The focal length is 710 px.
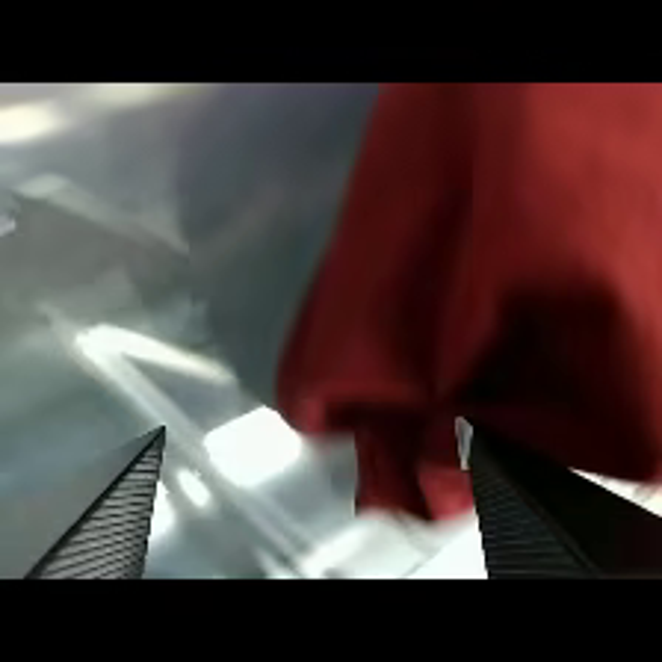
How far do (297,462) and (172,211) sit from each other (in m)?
0.09

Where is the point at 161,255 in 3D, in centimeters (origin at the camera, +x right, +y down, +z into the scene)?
(-3.5, -2.1, 16.8)

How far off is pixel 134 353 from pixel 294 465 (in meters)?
0.07

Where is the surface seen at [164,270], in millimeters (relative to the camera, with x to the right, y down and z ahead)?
(-35, -17, 170)

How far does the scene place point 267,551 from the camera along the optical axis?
0.23 metres

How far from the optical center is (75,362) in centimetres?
16.5

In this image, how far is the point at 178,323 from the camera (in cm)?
17.8

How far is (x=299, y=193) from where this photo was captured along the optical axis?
0.18 meters

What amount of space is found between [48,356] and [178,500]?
6.0cm

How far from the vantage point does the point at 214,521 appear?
21.1 centimetres

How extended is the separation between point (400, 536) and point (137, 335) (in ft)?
0.49

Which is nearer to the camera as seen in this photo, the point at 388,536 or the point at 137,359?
the point at 137,359

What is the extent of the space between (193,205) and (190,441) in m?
0.07

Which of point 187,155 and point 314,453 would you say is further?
point 314,453

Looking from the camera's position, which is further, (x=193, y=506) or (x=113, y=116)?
(x=193, y=506)

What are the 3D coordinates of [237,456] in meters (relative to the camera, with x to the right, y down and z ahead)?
(-0.021, 0.033, 0.207)

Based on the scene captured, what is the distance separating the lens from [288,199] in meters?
0.18

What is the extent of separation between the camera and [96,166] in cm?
15.1

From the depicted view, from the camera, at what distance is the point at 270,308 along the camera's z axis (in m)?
0.19

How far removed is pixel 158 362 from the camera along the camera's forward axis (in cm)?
17.8

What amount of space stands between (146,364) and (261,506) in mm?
69
